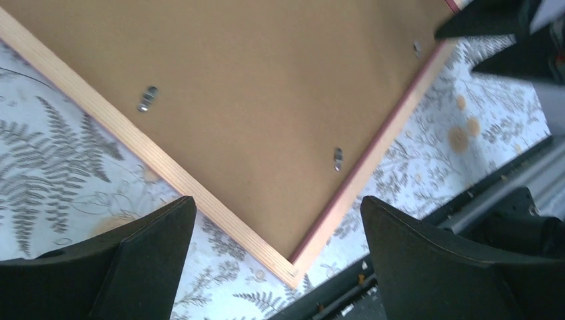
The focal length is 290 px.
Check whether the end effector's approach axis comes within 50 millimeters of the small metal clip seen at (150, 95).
no
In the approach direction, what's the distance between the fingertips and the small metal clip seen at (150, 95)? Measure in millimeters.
about 111 millimeters
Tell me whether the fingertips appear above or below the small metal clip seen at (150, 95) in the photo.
below
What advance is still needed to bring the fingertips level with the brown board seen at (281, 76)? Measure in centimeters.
about 16.4 centimeters
